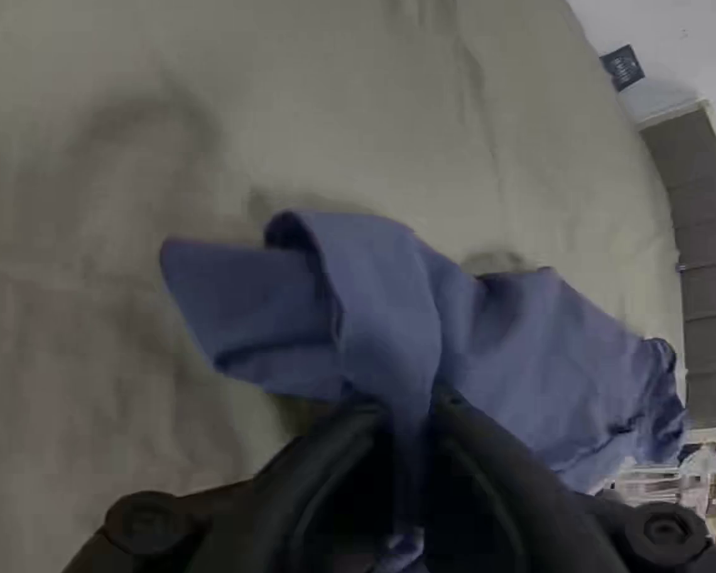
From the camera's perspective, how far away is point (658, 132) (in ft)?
2.98

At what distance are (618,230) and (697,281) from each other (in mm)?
702

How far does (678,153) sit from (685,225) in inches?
11.66

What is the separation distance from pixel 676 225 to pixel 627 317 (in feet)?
2.68

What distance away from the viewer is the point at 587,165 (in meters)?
0.35

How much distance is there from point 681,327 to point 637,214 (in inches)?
19.17

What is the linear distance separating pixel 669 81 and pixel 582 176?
116.6 centimetres

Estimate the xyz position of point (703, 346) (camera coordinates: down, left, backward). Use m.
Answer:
(0.220, -0.955, -0.677)

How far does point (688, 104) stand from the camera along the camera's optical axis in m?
0.82

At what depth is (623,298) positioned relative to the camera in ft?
1.25

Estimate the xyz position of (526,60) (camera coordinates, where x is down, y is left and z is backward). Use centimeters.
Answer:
(-22.9, -16.7, -28.4)

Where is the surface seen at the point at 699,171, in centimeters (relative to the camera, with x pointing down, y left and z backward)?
(-34.9, -113.5, -76.6)

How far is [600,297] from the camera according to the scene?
31.5 cm

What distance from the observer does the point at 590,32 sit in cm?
76.7

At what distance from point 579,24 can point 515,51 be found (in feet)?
2.80

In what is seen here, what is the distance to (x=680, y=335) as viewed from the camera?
0.71 m

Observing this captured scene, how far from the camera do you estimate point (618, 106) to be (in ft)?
2.38

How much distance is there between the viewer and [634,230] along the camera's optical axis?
490mm
